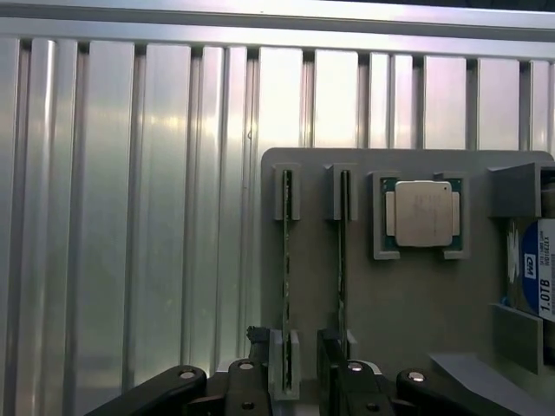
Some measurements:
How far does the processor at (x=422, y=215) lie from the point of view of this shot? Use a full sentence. The camera is separated from the processor at (x=422, y=215) by 22.0 centimetres.
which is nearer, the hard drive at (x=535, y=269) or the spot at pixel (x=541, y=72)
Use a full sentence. Looking at the hard drive at (x=535, y=269) and the spot at pixel (x=541, y=72), the camera sits closer to the hard drive at (x=535, y=269).
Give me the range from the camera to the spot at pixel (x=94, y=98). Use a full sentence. Relative to the camera, the spot at pixel (x=94, y=98) sits at a depth of 23.7 centimetres.
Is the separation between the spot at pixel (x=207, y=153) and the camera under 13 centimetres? No.
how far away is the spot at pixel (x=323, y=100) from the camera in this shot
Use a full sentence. The distance from the camera to the spot at pixel (x=323, y=100) is 24.3 centimetres.
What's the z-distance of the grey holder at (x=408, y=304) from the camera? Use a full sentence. The grey holder at (x=408, y=304) has a depth from the camera of 23.3 centimetres.
